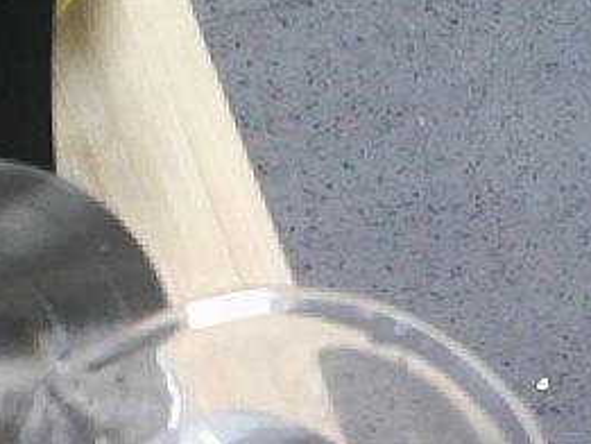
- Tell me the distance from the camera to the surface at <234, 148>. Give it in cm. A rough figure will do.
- about 32 cm
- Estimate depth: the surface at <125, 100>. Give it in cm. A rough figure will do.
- about 31 cm
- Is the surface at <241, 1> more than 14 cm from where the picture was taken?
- yes
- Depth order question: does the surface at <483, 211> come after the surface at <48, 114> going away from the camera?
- yes
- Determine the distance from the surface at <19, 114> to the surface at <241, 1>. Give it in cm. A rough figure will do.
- about 21 cm
